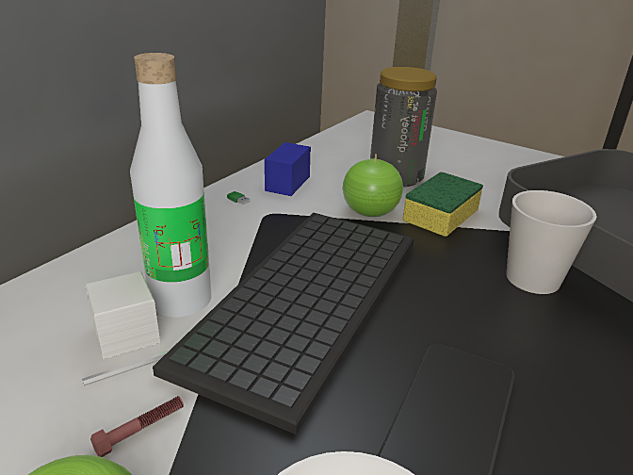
Q1. Say the depth of the cup at pixel (545,242). Use m.
A1. 0.530

Q2. Give me the depth of the bolt at pixel (132,426). Use m.
A2. 0.390

Q3. Camera distance of the block at pixel (287,169) (m)?
A3. 0.723

Q4. Guess how far the spot at (300,20) is from the lens. Use m.
A4. 1.004

